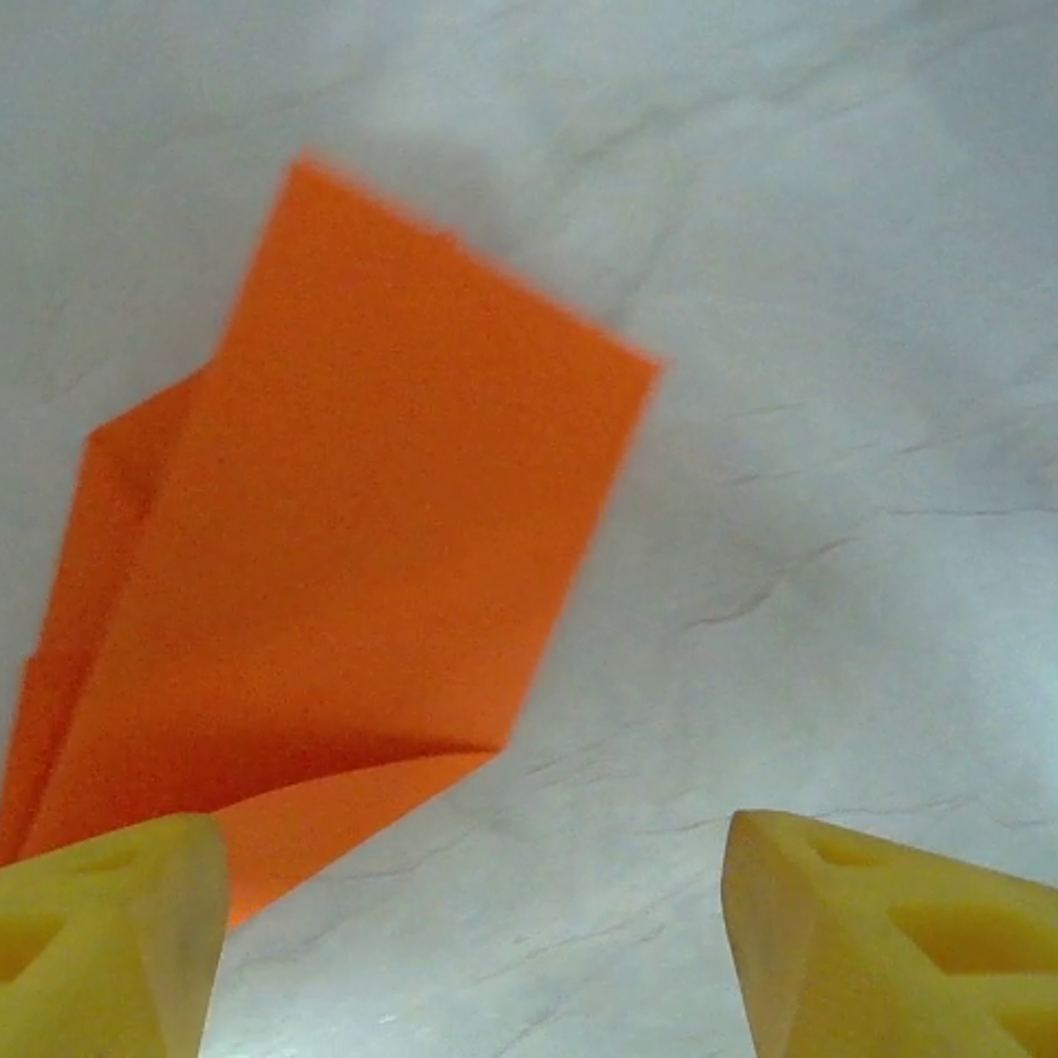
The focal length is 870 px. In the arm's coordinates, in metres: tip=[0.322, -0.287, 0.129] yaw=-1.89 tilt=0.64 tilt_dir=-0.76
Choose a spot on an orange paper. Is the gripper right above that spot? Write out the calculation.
Orange paper: pixel (325, 545)
Spot straight below the gripper: (333, 746)
Error right in the image ~ -0.002 m
Error up in the image ~ 0.042 m
Image right, in the arm's axes = (cos(yaw), sin(yaw)) = (cos(-1.89), sin(-1.89)) = (-0.314, -0.949)
Image up, in the arm's axes = (-sin(yaw), cos(yaw)) = (0.949, -0.314)
Move = error right * image right + error up * image up = -0.002 * (-0.314, -0.949) + 0.042 * (0.949, -0.314) = (0.040, -0.011) m
New position = tip + move = (0.322, -0.287) + (0.040, -0.011) = (0.362, -0.298) m
Length of the move = sqrt(0.040**2 + (-0.011)**2) = 0.041 m
Lined up (within 0.02 m)? 0.041 >= 0.02, so no
